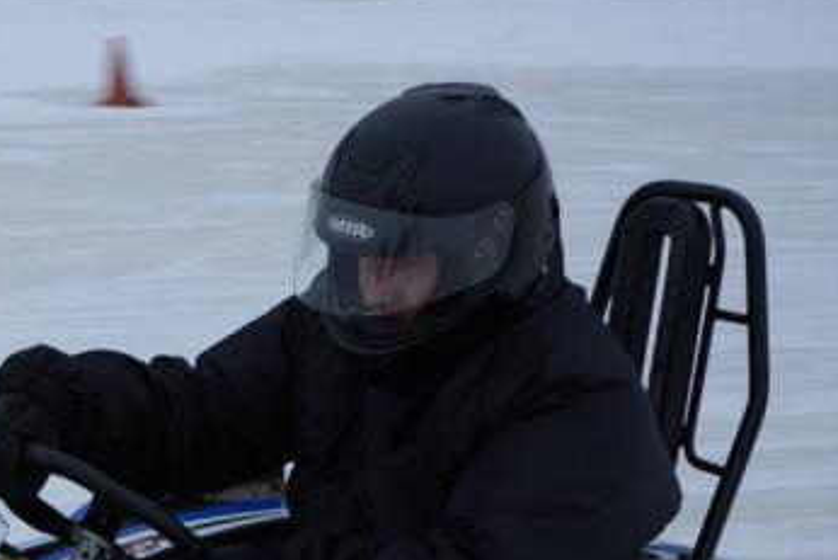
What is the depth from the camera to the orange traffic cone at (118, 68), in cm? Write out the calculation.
Opposite edges: (121, 37), (121, 108)
Physical size across the view ≈ 34.6 cm
Apparent size = 108 - 37 = 71 px
Focal length ≈ 2430 px
Depth = focal length * physical size / apparent size = 2430 * 34.6 / 71 = 1184.2 cm
